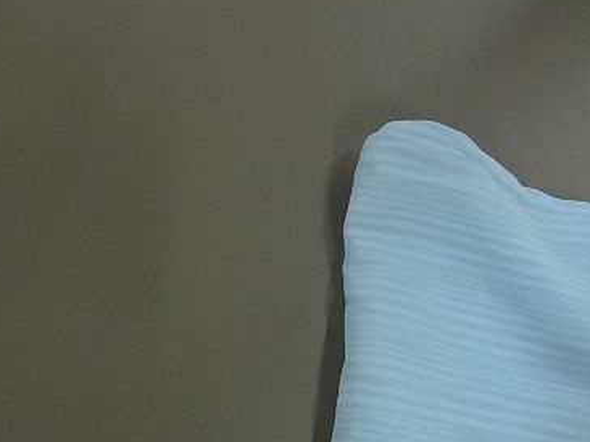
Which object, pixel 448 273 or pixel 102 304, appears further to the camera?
pixel 448 273

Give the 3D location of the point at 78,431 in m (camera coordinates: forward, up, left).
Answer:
(0.280, -0.079, 0.082)

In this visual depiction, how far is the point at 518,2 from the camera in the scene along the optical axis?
0.401 m

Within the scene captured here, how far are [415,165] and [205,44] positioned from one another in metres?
0.110

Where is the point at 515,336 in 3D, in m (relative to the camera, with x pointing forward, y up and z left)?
(0.344, -0.053, -0.101)

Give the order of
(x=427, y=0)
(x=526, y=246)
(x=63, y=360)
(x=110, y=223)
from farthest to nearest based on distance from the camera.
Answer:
(x=427, y=0) → (x=526, y=246) → (x=110, y=223) → (x=63, y=360)

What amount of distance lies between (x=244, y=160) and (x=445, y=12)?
0.138 m

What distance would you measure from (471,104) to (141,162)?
0.166 metres

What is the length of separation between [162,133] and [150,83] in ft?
0.078

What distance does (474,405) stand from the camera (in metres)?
0.328

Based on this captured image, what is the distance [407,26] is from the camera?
37.7 centimetres

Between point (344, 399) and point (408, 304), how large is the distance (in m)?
0.053

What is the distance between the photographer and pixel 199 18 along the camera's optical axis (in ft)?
1.134

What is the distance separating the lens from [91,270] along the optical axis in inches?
11.77

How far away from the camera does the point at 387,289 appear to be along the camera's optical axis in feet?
1.086

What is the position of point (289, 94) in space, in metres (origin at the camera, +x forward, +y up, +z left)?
(0.348, 0.058, 0.003)

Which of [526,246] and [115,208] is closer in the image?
[115,208]

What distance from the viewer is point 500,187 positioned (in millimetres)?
350

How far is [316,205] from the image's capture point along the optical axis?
33.6 cm

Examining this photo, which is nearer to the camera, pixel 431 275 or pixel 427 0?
pixel 431 275

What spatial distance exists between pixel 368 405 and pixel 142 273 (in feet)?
0.356

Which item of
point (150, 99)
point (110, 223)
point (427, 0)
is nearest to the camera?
point (110, 223)

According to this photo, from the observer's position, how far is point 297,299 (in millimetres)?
321
